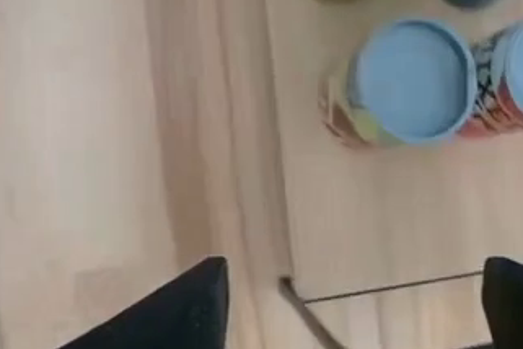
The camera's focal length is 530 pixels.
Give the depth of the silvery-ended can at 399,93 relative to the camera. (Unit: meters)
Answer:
0.268 meters.
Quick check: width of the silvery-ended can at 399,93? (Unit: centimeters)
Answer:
My estimate is 6.1 centimeters.
